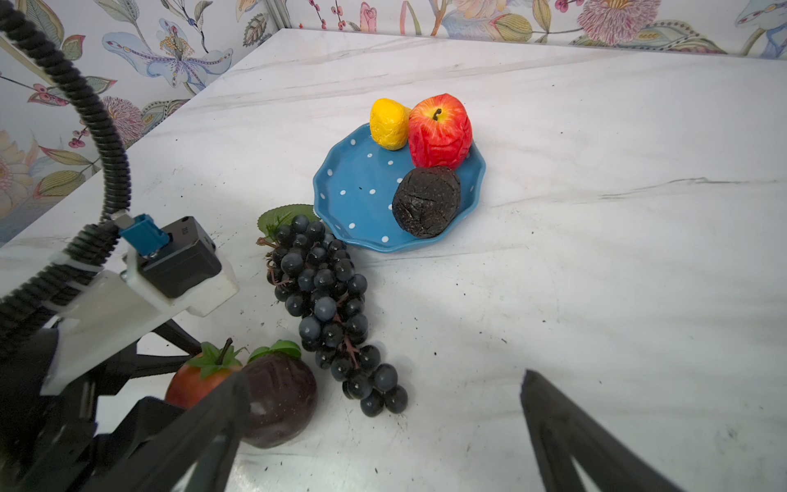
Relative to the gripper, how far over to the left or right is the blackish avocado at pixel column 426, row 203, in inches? Roughly 1.4 in to the right.
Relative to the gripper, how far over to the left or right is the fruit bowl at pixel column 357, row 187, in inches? Roughly 1.4 in to the left.
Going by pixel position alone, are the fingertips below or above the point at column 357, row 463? The fingertips appear above the point at column 357, row 463 in the shot.
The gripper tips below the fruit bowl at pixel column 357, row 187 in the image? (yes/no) Yes.
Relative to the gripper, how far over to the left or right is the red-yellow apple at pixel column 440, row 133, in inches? Roughly 2.1 in to the right.
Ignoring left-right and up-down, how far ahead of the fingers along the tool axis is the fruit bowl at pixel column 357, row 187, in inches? 10.3 in along the approach axis.
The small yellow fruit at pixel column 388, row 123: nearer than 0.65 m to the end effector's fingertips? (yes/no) Yes.
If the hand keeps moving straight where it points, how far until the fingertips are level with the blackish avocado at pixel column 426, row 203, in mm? 164 mm ahead.
